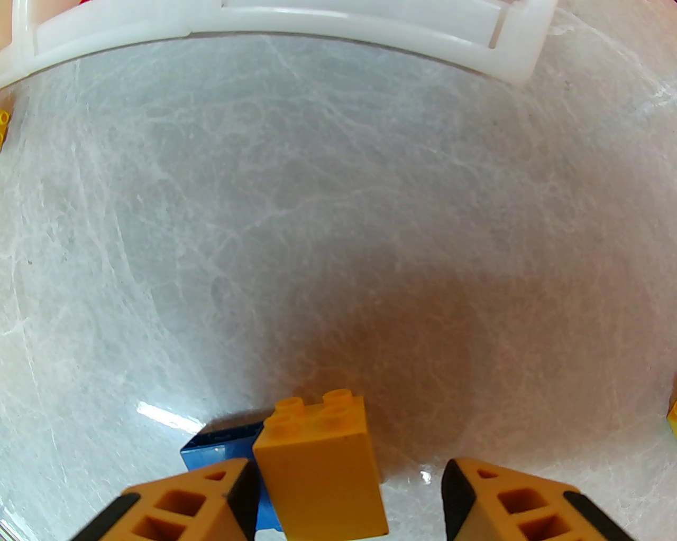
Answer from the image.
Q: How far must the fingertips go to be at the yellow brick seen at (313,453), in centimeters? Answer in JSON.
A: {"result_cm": 1.3}
